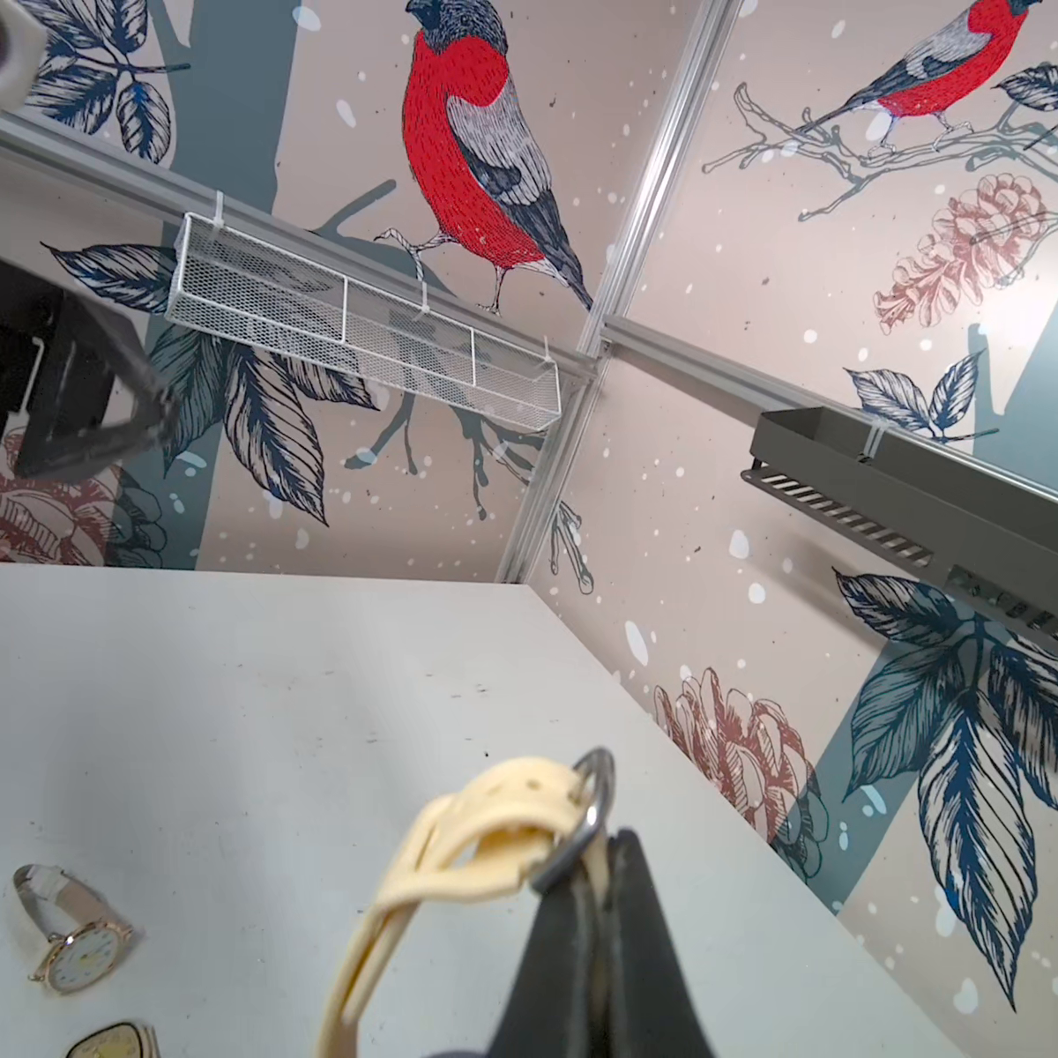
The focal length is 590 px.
**Question:** Let me know the depth of the cream watch @ (83, 945).
A: 30.8 cm
B: 50.4 cm
**Answer:** A

**Question:** Along its longest axis, how long is the cream watch @ (83, 945)?
A: 3.6 cm
B: 6.9 cm
C: 1.9 cm
**Answer:** B

